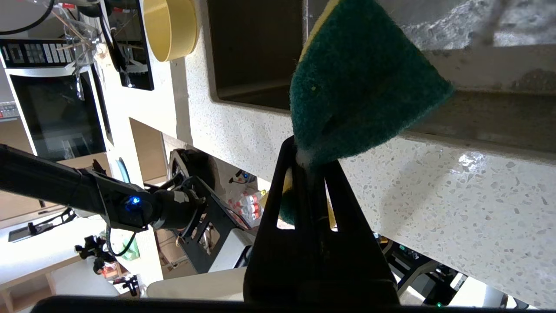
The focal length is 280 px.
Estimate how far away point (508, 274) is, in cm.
19.0
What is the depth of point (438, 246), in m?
0.223
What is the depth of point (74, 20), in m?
1.001
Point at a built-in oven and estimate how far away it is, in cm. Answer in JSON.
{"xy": [58, 102], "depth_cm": 111.5}
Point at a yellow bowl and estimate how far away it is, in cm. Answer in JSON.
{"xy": [170, 21], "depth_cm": 40.6}
